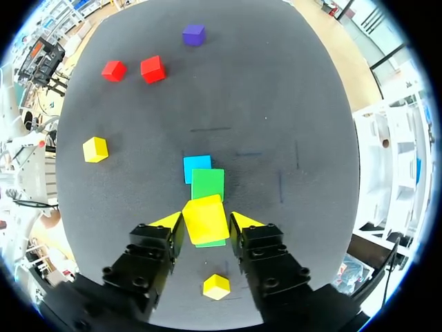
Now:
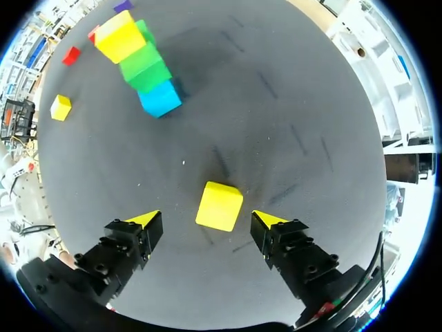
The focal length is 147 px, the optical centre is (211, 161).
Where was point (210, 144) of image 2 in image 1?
[226, 260]
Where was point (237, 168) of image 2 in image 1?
[234, 273]
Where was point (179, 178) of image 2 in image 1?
[200, 268]
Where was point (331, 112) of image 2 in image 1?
[309, 252]
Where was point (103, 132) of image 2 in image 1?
[147, 216]
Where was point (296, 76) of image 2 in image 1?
[304, 229]
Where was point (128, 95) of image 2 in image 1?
[179, 201]
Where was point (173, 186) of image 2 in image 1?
[194, 270]
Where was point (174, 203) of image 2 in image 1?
[191, 276]
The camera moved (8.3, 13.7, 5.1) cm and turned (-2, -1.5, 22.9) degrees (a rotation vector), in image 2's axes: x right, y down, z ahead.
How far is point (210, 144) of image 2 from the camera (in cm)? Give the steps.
Match in image 1: (226, 260)
Lens distortion: too large to triangulate
Depth by eye ≈ 13.6 cm
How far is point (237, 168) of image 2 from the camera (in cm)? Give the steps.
Match in image 1: (234, 273)
Lens distortion: too large to triangulate
Depth by eye ≈ 13.5 cm
